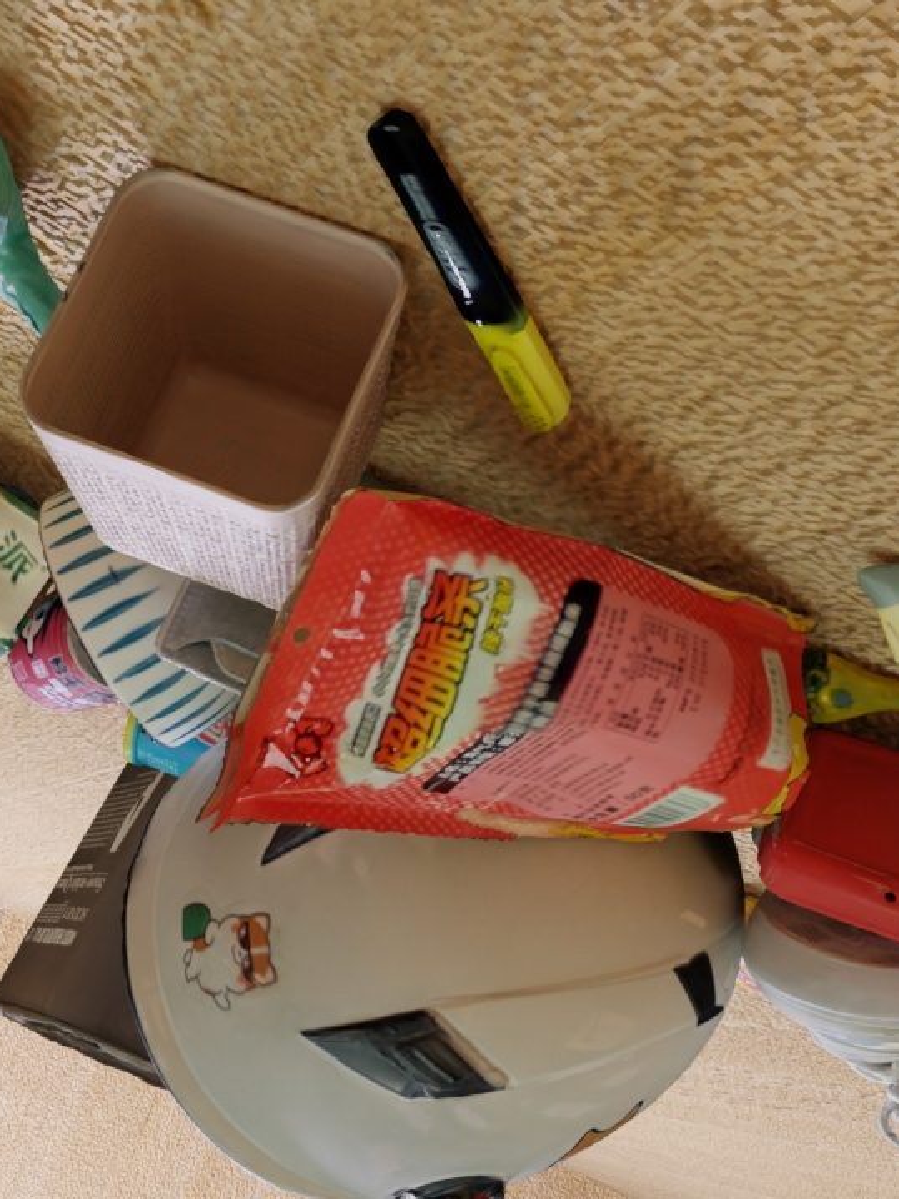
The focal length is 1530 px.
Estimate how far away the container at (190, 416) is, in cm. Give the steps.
Edge pixels: (279, 204), (148, 564)
Actual span ≈ 11.9 cm
Apparent span = √((279 - 148)² + (564 - 204)²) = 383 px
Depth = focal length × actual span / apparent span = 1530 × 11.9 / 383 = 47.5 cm
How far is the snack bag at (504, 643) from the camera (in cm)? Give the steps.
Edge pixels: (236, 709), (806, 753)
Actual span ≈ 18.7 cm
Apparent span = √((806 - 236)² + (753 - 709)²) = 572 px
Depth = focal length × actual span / apparent span = 1530 × 18.7 / 572 = 50.0 cm
